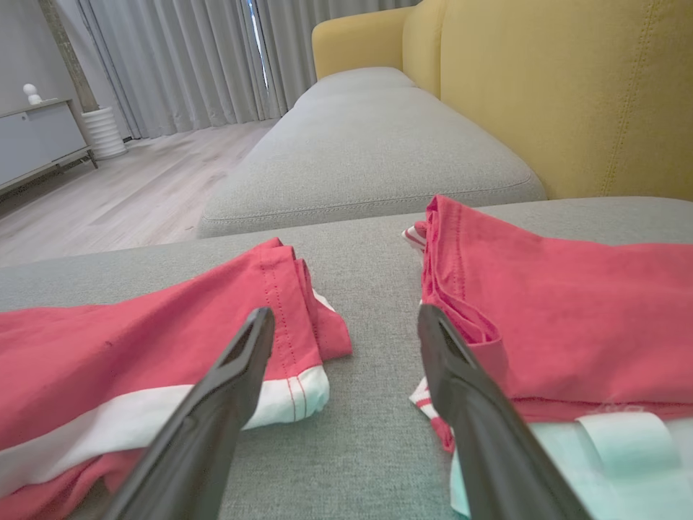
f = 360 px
(1) closer to camera: point (332, 245) or point (8, 200)?
Solution: Point (332, 245).
(2) Give the range difference of point (162, 60) relative to point (689, 240). Measure in inches.
Solution: 117.6 inches.
(3) From where this photo was taken, how far away is point (459, 351), in inches?
Solution: 3.4 inches.
(4) point (216, 32) or point (528, 382) nearer to camera
Solution: Point (528, 382).
